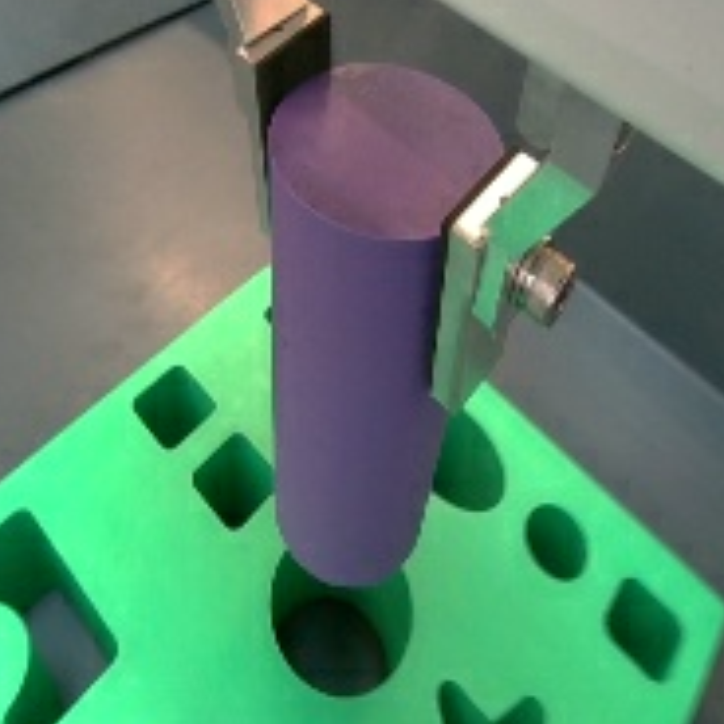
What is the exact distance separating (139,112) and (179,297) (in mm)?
147

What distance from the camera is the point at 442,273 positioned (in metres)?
0.125

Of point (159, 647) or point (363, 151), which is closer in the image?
point (363, 151)

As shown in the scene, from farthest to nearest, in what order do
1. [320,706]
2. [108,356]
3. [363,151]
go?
[108,356], [320,706], [363,151]

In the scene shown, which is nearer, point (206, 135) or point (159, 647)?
point (159, 647)

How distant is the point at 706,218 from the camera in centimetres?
34.8

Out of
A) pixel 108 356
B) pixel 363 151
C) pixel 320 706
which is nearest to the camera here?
pixel 363 151

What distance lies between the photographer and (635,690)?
216 millimetres

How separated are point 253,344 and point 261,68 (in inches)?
5.86

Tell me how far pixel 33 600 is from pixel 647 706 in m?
0.240

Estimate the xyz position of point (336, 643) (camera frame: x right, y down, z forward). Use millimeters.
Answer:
(-11, 92, 261)

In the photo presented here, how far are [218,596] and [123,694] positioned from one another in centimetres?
3.9

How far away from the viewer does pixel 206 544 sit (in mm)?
221

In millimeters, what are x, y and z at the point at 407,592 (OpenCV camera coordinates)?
(17, 65, 227)

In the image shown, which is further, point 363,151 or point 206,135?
point 206,135

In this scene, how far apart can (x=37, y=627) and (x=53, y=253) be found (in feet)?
0.590

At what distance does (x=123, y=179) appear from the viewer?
0.400m

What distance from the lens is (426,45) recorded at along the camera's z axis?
1.406 ft

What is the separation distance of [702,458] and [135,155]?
1.238ft

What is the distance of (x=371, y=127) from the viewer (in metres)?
0.135

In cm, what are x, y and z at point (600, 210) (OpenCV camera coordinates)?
(14.5, -6.9, 38.5)

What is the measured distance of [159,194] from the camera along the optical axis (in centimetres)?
39.7

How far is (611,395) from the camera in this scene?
360 mm
